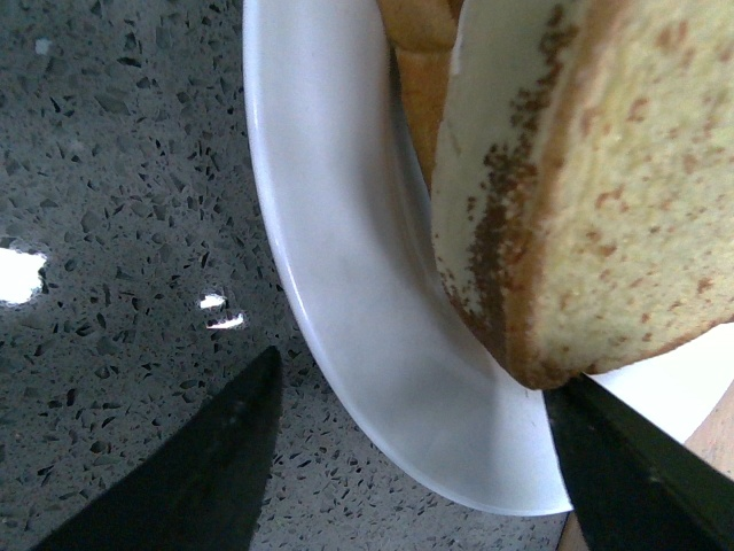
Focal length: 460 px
[INFO] the plate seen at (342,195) side-to-side offset from the gripper axis: 0.5 in to the left.
[INFO] the plate camera distance: 3.0 in.
